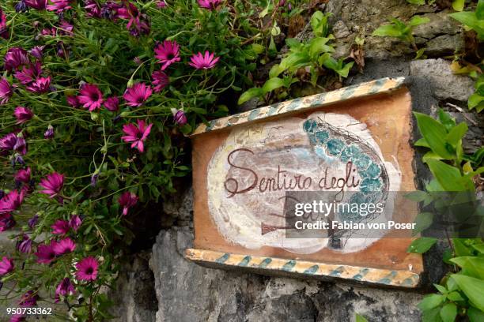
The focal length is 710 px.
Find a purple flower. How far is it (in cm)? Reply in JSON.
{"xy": [137, 134], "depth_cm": 123.7}
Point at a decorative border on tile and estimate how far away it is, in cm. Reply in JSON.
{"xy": [307, 267], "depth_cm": 113.0}
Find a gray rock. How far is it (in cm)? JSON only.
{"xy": [443, 79], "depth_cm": 111.3}
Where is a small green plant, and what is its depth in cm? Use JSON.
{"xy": [302, 60], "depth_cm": 119.5}
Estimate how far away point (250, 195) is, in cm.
123.8
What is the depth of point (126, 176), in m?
1.32
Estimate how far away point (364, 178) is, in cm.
109.3
